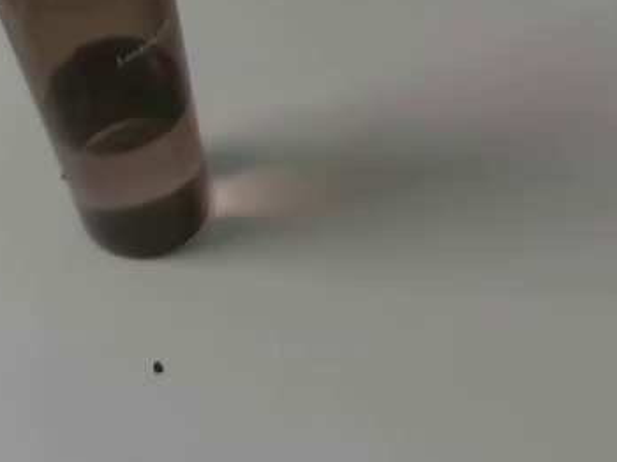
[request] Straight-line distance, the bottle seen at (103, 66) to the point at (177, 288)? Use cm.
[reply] 13.2
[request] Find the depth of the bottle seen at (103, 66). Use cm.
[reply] 38.3
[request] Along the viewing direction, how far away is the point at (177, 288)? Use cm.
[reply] 48.3
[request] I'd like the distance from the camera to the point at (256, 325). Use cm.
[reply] 47.1
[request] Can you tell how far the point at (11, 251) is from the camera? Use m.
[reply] 0.496
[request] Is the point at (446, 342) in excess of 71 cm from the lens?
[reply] no
